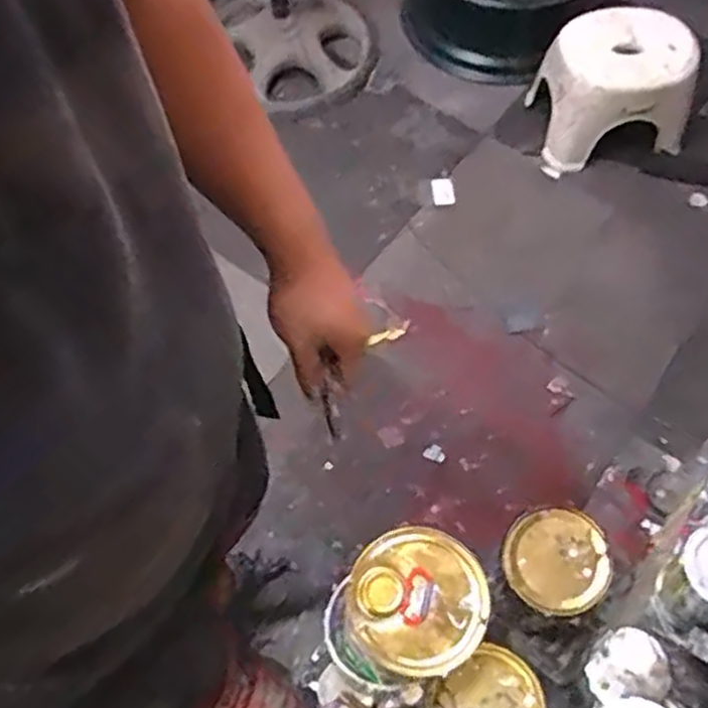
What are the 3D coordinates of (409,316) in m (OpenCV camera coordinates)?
(0.112, -0.074, 1.553)

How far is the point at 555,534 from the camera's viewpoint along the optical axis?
3.755ft

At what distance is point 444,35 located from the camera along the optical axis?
1.972 metres

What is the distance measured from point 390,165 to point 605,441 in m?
0.791

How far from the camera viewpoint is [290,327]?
621 millimetres

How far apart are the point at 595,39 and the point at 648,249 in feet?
1.558

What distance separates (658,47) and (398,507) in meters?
1.115

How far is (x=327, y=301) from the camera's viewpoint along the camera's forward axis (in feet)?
1.990

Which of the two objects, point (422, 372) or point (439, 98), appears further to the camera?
point (439, 98)

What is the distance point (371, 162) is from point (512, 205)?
335mm

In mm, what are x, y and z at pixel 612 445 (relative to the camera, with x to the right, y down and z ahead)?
(492, 174, 1442)

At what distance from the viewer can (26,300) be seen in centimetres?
27.1

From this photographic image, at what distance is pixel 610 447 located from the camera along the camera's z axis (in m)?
1.439

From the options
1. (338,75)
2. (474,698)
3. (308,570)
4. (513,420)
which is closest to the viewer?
(474,698)

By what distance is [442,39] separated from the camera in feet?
6.490

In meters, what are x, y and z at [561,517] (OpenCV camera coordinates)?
(0.315, 0.248, 1.156)

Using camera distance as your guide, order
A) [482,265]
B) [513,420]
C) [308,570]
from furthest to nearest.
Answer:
[482,265]
[513,420]
[308,570]

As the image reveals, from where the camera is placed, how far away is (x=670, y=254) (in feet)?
5.734

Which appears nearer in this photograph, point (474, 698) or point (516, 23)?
point (474, 698)

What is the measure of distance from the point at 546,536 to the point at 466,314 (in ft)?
1.825

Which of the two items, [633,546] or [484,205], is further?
[484,205]

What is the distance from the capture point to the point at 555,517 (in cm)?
115.4

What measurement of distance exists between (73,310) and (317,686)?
113.6 cm
